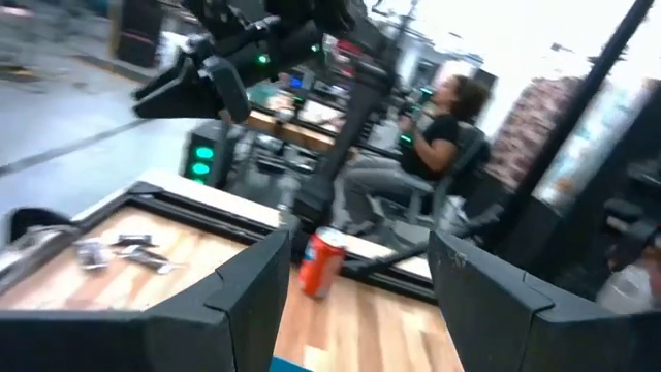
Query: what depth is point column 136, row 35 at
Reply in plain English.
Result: From the viewpoint of this photo, point column 136, row 35 is 4480 mm away.
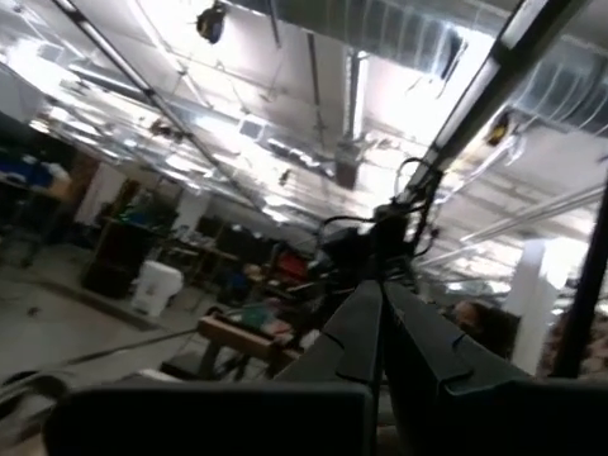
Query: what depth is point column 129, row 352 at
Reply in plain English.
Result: From the viewpoint of this photo, point column 129, row 352 is 3684 mm away.
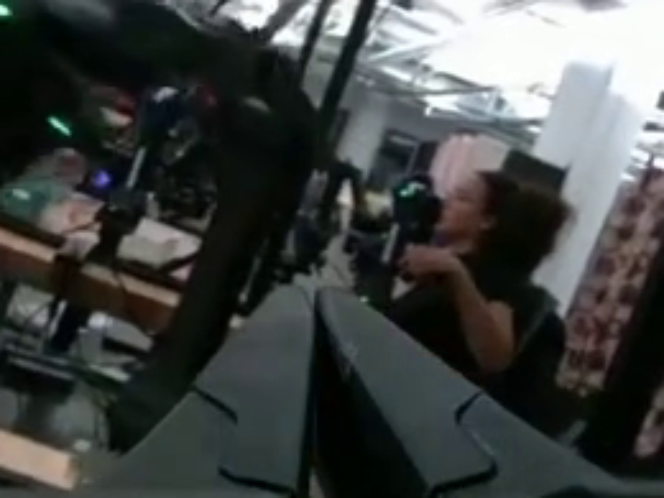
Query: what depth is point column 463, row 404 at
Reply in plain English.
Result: From the viewpoint of this photo, point column 463, row 404 is 75 mm away.
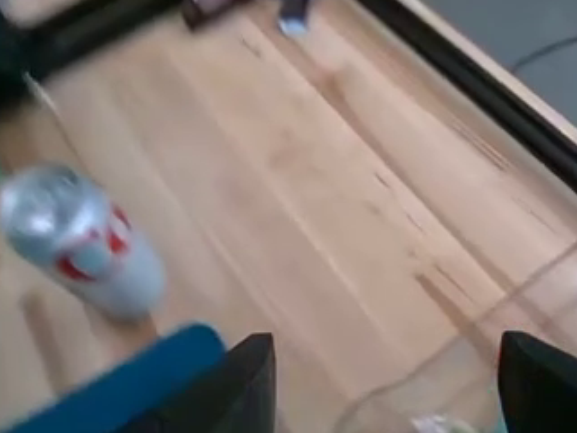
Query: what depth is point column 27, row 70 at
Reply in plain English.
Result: From the viewpoint of this photo, point column 27, row 70 is 614 mm away.
